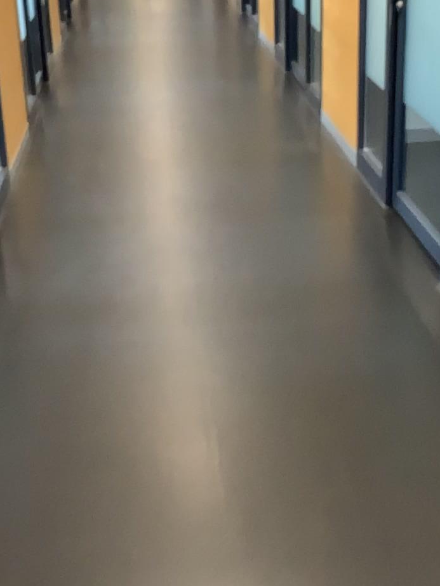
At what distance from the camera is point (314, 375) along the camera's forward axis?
10.6 feet

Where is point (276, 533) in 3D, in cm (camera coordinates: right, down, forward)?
(14, 58, 253)

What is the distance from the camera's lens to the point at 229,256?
4193 millimetres

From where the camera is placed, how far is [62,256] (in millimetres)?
4254

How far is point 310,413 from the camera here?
3.03 meters

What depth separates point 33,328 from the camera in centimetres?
364

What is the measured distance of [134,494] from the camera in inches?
106

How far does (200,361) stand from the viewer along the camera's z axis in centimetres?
337

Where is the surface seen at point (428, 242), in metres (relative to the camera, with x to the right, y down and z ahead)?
(0.85, -0.20, 4.11)

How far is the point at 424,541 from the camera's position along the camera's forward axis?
2.47m

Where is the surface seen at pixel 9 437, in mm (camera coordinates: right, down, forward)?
(-598, 411, 2968)

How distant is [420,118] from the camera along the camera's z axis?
14.1 feet
